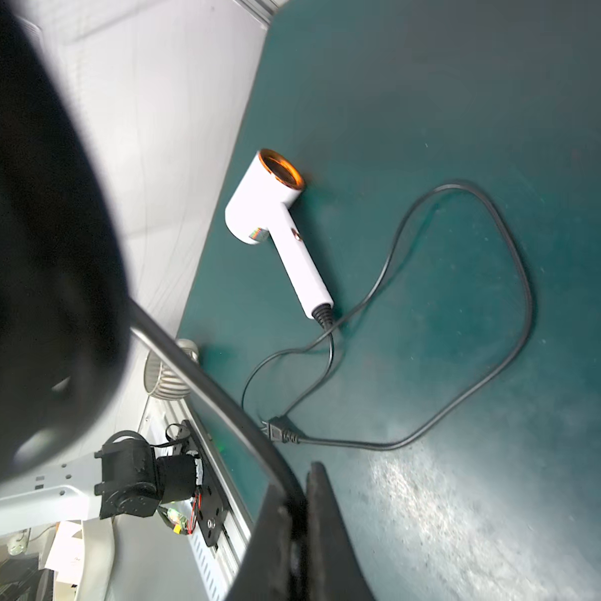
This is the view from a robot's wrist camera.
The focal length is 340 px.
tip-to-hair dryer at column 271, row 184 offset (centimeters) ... 3 left; 1 up; 40 forward
